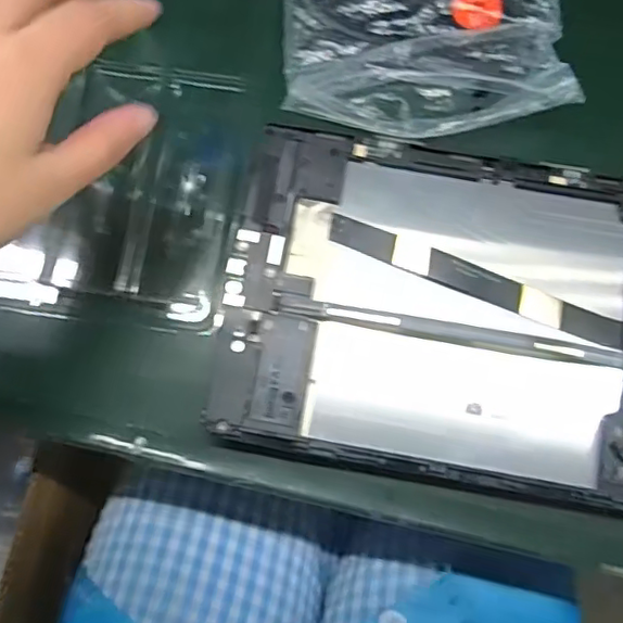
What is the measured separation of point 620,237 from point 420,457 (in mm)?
138

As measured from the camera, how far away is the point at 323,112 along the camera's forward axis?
321mm

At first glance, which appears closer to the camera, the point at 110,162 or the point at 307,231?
the point at 110,162

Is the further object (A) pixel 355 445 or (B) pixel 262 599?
(B) pixel 262 599

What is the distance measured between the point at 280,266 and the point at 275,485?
0.103 meters

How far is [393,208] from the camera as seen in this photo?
0.974 feet

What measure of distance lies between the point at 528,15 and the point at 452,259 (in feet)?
0.481

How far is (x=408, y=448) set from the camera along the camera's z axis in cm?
27.8

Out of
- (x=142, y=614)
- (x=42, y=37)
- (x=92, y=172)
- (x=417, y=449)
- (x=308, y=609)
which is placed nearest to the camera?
(x=42, y=37)

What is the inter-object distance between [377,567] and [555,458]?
0.789 ft

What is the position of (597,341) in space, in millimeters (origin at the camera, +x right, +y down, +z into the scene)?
(128, 13, 286)

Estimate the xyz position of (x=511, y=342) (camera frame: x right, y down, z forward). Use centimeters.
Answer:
(8.6, 1.3, 27.5)

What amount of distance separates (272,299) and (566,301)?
0.437ft

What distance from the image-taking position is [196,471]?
0.300 meters

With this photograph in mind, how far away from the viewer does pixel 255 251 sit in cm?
29.1

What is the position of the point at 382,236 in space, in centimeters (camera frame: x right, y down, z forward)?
(3.3, -3.6, 29.5)

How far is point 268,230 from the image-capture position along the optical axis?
293 mm

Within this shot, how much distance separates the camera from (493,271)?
0.957 feet

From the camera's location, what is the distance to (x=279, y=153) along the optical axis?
0.986 ft

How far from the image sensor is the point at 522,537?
0.289 metres

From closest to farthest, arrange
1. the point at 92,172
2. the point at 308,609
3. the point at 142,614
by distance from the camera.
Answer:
the point at 92,172 < the point at 142,614 < the point at 308,609

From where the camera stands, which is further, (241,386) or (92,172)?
(241,386)

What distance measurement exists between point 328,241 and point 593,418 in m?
0.142
